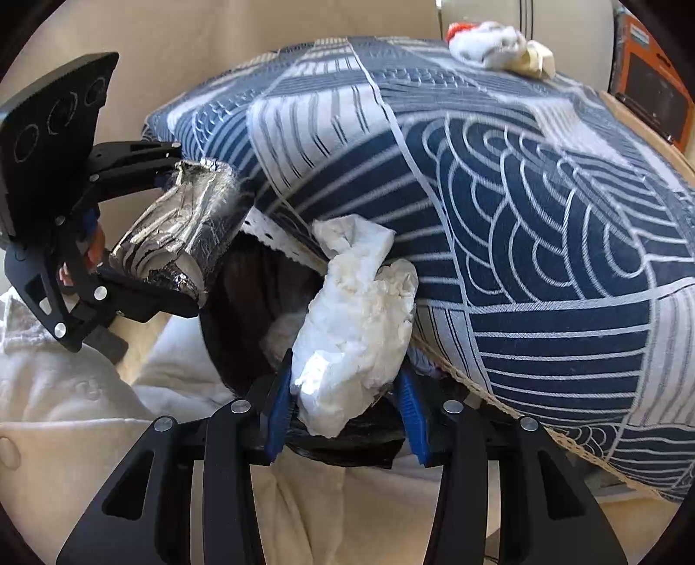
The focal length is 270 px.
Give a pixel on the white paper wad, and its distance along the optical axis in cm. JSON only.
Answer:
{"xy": [356, 321], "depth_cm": 9.5}

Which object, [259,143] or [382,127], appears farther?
[259,143]

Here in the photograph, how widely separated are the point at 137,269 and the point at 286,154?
0.287ft

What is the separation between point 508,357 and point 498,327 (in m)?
0.015

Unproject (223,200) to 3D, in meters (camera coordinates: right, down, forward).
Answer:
(-0.054, -0.041, 0.110)

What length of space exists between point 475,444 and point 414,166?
8.7 centimetres

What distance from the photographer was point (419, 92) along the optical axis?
0.108 meters

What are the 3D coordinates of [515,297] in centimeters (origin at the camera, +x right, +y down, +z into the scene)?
(5.9, 0.3, 7.6)

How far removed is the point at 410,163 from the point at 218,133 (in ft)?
0.468

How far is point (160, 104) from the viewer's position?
333 millimetres

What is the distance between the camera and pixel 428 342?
0.124 m

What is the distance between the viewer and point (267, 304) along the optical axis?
0.888ft

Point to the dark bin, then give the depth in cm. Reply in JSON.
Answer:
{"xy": [243, 312], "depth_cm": 24.0}

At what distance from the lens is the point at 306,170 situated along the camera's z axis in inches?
4.52

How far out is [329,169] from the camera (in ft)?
0.347

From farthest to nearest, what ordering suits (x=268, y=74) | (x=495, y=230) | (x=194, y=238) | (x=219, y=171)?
(x=268, y=74)
(x=219, y=171)
(x=194, y=238)
(x=495, y=230)

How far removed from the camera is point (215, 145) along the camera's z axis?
0.510 ft

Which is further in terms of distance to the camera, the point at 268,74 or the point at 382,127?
the point at 268,74

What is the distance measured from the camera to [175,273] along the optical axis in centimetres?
9.4
